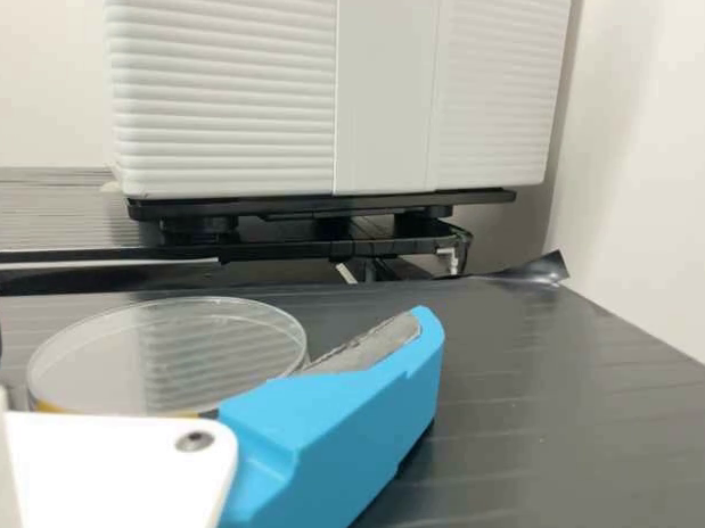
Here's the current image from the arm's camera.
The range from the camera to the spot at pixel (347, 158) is 12.9 inches.
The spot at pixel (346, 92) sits 12.3 inches from the camera.
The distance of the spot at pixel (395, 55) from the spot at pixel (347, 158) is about 2.7 inches.
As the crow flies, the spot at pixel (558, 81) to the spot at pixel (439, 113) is 3.7 inches.
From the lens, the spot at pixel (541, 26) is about 13.1 inches away.
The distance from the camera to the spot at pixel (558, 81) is 14.0 inches.
